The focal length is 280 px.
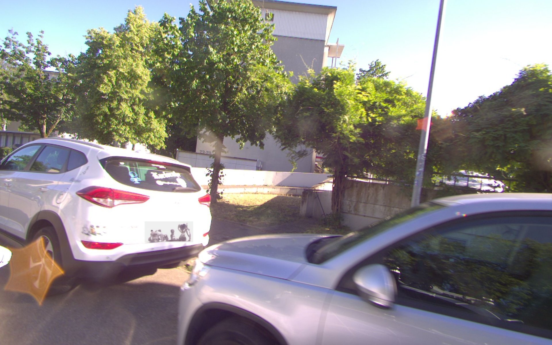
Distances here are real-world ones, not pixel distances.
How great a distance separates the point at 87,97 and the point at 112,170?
1931cm

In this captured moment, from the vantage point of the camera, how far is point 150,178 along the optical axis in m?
3.19

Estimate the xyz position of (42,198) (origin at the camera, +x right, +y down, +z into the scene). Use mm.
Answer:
(-2543, 194, 3077)

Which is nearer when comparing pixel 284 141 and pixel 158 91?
pixel 158 91

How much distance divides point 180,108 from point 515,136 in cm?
961

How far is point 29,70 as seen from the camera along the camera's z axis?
75.7 feet

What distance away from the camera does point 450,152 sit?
7.37 meters

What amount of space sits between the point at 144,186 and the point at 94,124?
19201 millimetres

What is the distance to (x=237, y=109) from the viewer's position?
951cm

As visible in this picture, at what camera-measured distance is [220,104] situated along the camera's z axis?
9399mm

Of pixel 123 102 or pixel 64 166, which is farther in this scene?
pixel 123 102

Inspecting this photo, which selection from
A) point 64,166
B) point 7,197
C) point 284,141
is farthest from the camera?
point 284,141

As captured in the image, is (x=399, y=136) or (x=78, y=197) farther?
(x=399, y=136)

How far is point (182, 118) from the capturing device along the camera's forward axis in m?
9.93

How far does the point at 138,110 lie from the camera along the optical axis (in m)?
18.0

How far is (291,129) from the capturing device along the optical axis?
9.83 m

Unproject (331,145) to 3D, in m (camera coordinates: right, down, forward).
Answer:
(1.64, -1.00, 8.55)

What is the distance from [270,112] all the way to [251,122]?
6.32 feet

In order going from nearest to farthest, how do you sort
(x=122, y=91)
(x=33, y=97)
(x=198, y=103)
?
1. (x=198, y=103)
2. (x=122, y=91)
3. (x=33, y=97)

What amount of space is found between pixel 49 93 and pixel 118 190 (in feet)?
92.2

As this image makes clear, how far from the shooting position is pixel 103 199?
111 inches

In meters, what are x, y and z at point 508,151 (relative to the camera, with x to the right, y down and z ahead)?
(4.91, -0.58, 6.02)

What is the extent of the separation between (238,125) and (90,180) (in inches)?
336
